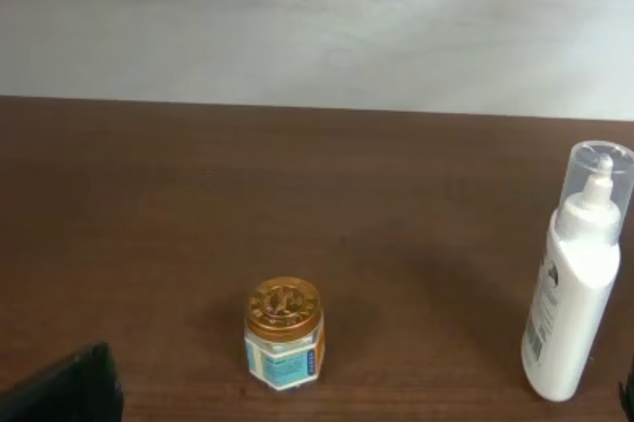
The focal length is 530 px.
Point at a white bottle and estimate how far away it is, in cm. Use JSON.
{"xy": [583, 254], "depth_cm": 23.9}
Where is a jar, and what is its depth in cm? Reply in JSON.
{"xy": [285, 341], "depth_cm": 26.6}
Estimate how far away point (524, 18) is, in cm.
57.9
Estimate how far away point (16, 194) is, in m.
0.46
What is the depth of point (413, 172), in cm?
50.7
